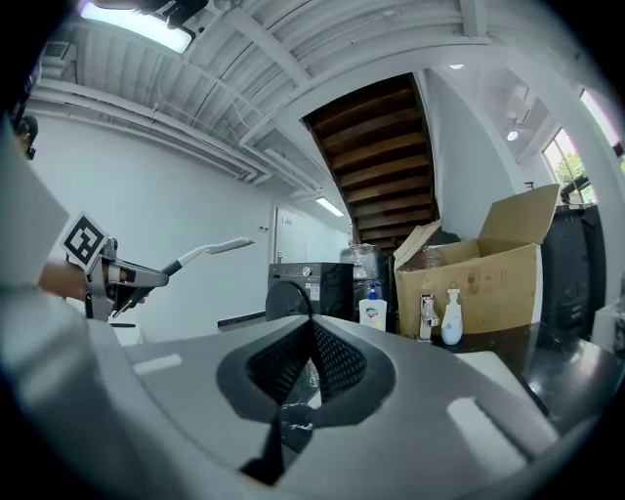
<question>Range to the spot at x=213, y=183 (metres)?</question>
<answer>1.76</answer>
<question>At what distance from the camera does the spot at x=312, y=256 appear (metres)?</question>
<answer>3.47</answer>
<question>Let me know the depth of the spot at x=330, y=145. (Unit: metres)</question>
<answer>1.53</answer>
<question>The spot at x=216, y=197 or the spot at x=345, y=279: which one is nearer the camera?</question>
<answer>spot at x=345, y=279</answer>
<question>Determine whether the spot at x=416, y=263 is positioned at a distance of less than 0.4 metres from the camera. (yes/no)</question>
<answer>no</answer>
